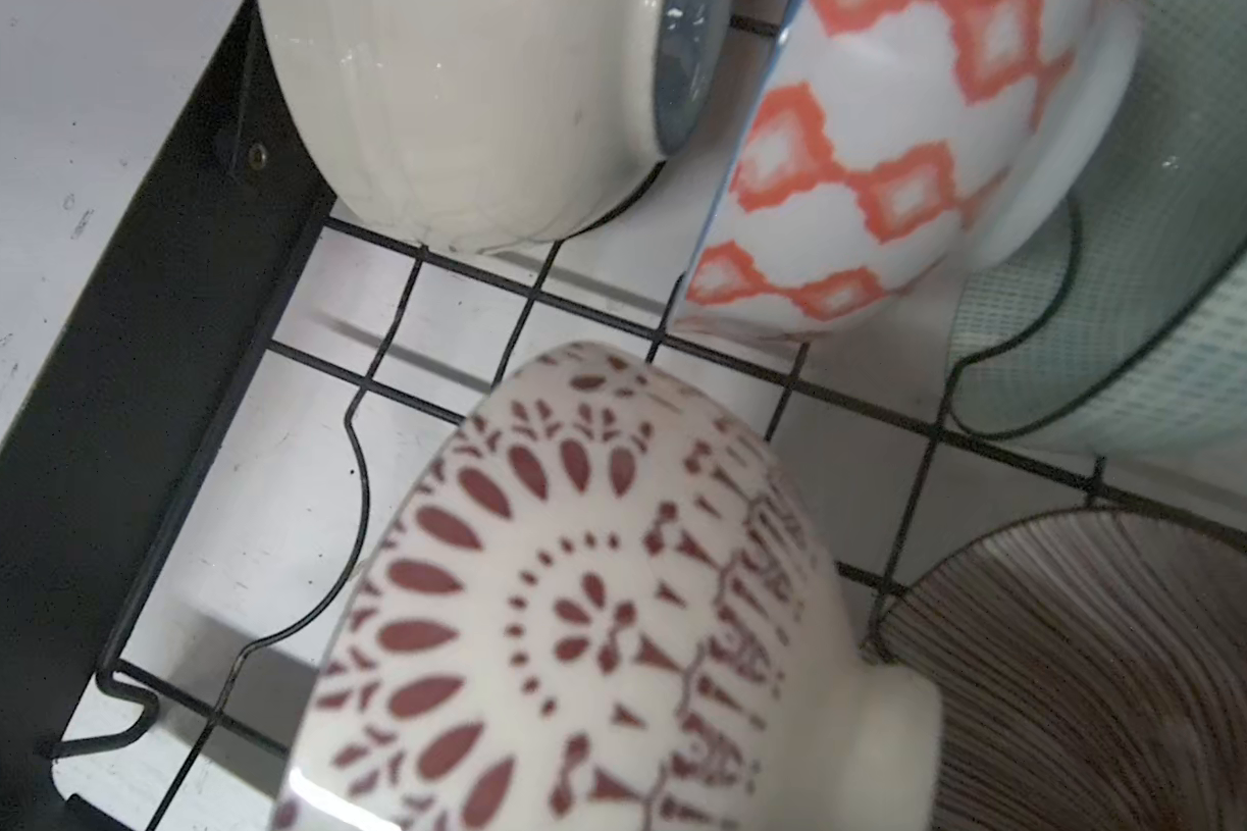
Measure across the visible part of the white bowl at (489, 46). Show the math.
True size ≈ 8.7 cm
Opposite edges: (279, 79), (710, 79)
Size in pixels = 710 - 279 = 431 px
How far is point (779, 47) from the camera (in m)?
0.095
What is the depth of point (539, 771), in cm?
6.2
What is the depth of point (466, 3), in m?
0.115
